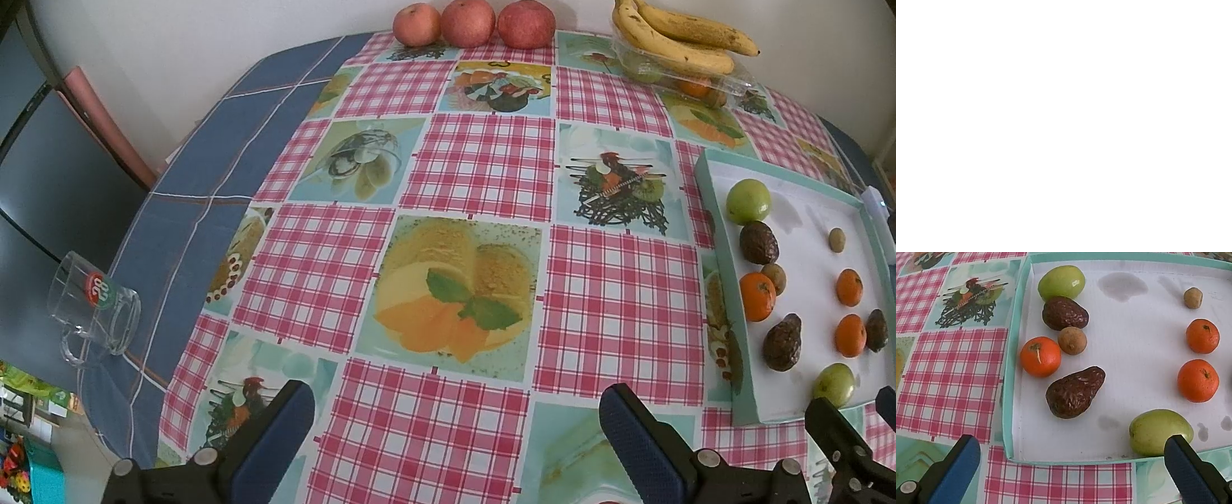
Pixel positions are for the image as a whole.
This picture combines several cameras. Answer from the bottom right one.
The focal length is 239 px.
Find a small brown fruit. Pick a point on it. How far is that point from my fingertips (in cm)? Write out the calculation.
Where the fingertips would meet: pixel (1072, 436), depth ≈ 12.9 cm
Small brown fruit: pixel (1072, 340), depth ≈ 20.3 cm
Forward = object depth - fingertip depth = 20.3 - 12.9 = 7.4 cm
Right of the fingertips ≈ 0.0 cm
Down from the fingertips ≈ -6.3 cm
Straight-line distance = sqrt(forward^2 + right^2 + down^2) = sqrt(7.4^2 + 0.0^2 + (-6.3)^2) = 9.7 cm
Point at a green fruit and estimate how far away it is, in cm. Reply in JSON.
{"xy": [1161, 431], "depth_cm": 15.4}
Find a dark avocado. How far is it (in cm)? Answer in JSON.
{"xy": [1064, 314], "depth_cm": 21.3}
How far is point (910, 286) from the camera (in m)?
0.289
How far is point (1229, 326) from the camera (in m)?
0.230
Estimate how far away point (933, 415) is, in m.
0.198
